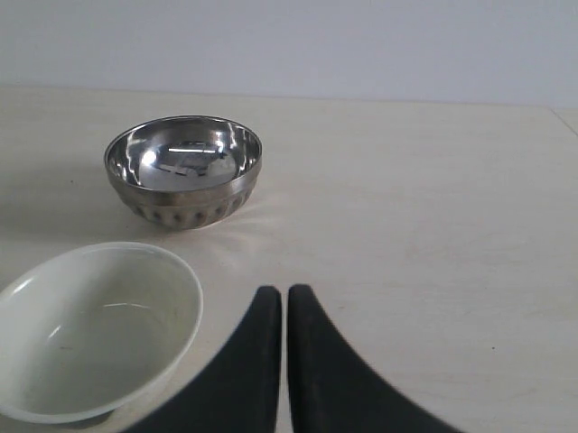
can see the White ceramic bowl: YES
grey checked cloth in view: NO
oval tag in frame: NO
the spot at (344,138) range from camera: 56.8 centimeters
